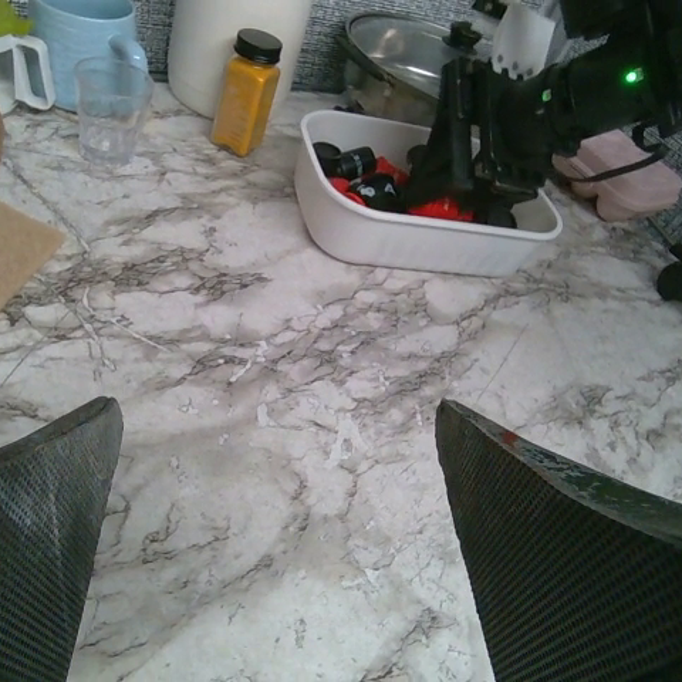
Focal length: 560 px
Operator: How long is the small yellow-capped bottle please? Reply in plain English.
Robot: In the real world, the longest dimension of the small yellow-capped bottle is about 10.9 cm.
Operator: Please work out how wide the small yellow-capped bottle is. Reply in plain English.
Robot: Measured across, the small yellow-capped bottle comes to 4.7 cm.
